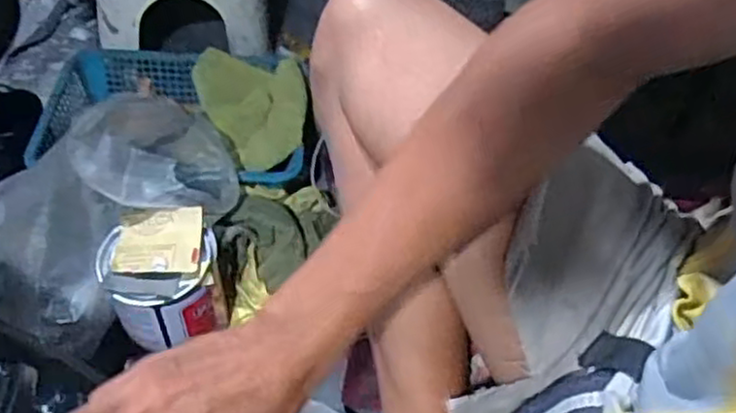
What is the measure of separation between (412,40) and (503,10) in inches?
7.76

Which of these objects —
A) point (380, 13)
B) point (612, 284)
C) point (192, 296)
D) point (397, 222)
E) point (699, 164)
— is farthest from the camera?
point (699, 164)

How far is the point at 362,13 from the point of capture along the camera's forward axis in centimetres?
48.7

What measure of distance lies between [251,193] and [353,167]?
0.910 ft

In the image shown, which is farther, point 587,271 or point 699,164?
point 699,164

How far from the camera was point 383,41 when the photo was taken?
46.9 centimetres

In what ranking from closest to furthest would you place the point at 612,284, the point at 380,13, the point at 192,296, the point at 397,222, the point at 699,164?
the point at 397,222 < the point at 612,284 < the point at 380,13 < the point at 192,296 < the point at 699,164

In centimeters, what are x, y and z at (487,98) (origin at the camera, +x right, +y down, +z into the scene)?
(6.3, -5.7, 37.8)

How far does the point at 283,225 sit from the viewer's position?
0.732 meters

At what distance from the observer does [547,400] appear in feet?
1.314

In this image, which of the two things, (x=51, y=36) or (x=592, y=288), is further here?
(x=51, y=36)

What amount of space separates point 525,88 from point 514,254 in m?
0.115

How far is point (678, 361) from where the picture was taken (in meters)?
0.343

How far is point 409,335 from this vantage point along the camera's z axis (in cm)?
52.2

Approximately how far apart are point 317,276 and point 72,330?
1.099ft

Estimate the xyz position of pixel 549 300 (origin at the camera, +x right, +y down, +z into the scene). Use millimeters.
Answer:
(109, 56, 436)

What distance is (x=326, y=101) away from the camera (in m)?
0.532

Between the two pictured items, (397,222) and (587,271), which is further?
(587,271)

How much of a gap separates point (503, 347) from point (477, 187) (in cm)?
13.1

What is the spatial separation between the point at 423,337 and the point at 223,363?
0.568 ft

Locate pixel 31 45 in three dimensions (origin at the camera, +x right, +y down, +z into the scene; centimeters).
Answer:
(-46.5, -22.3, 96.5)

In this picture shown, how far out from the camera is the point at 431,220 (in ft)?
1.283

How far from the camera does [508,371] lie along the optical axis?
46.8 centimetres
